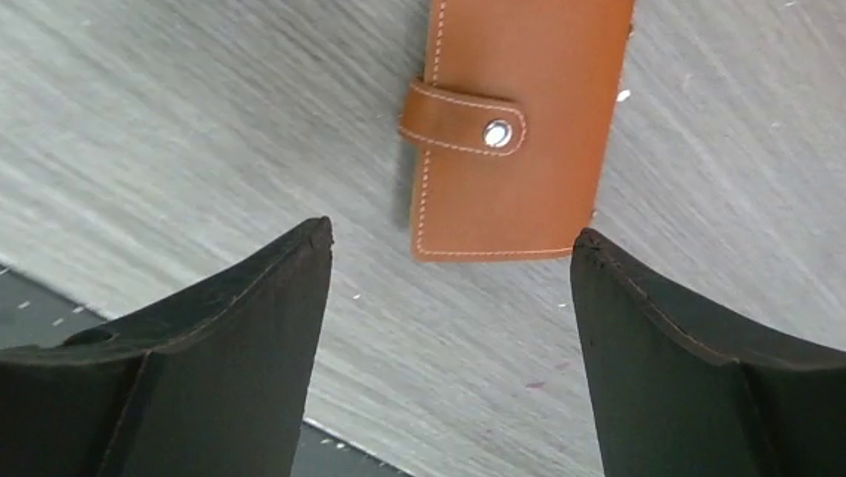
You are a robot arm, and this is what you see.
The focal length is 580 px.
Would driving the gripper straight ahead miss the card holder at pixel (511, 104) by a margin greater than 1 cm?
=> Yes
Is the gripper currently left of the metal snap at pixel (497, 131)?
=> Yes
